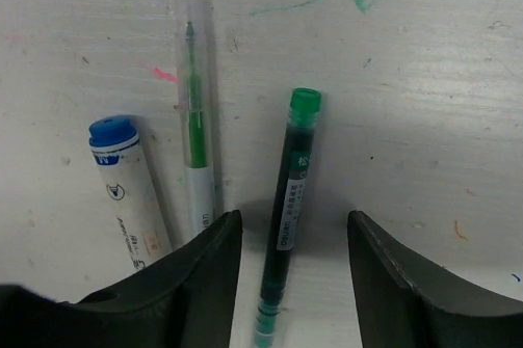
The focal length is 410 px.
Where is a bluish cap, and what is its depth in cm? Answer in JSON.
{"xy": [112, 131], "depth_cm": 12.8}
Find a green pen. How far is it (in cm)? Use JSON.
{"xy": [190, 37], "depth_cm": 12.4}
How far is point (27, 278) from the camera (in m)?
0.173
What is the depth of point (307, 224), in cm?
15.1
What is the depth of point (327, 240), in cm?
15.3
